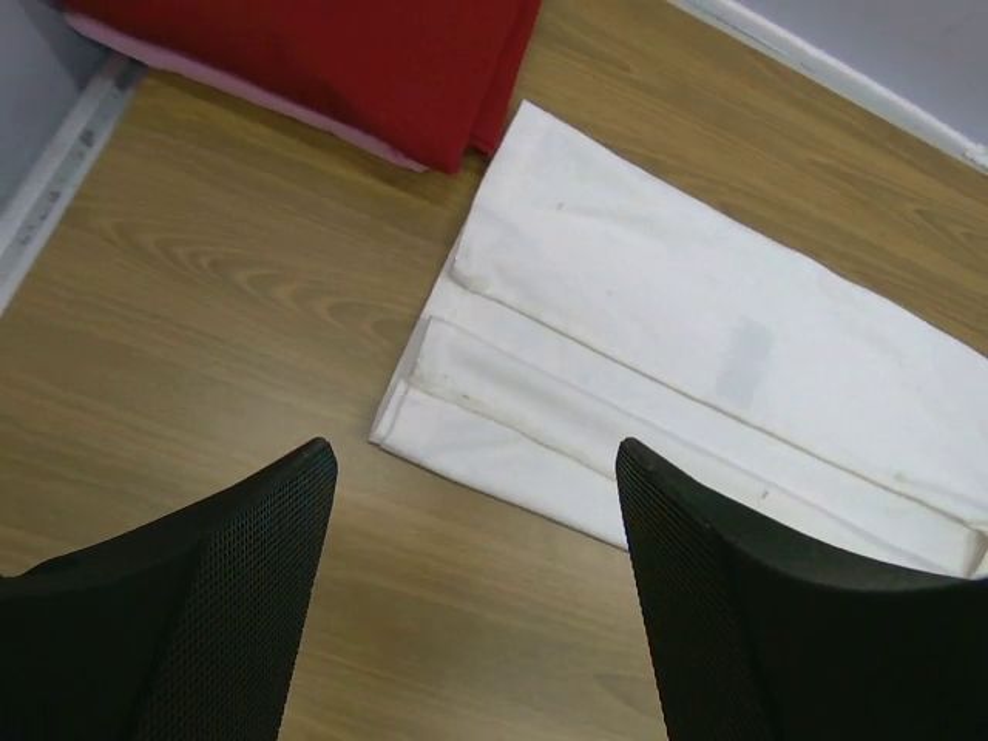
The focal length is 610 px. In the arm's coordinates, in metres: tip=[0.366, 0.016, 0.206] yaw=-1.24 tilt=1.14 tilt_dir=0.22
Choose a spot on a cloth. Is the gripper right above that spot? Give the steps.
Cloth: at (602, 309)
Where the gripper would land: (399, 497)
Error right in the image ≈ 0.118 m
Error up in the image ≈ 0.115 m
Image right, in the arm's axes = (cos(yaw), sin(yaw)) = (cos(-1.24), sin(-1.24)) = (0.325, -0.946)
Image up, in the arm's axes = (-sin(yaw), cos(yaw)) = (0.946, 0.325)
Move = error right × image right + error up × image up = 0.118 × (0.325, -0.946) + 0.115 × (0.946, 0.325) = (0.147, -0.074) m
Target = tip + move = (0.366, 0.016) + (0.147, -0.074) = (0.513, -0.058) m
Length of the move = √(0.147² + (-0.074)²) = 0.165 m
Lined up (within 0.02 m)? 0.165 ≥ 0.02, so no
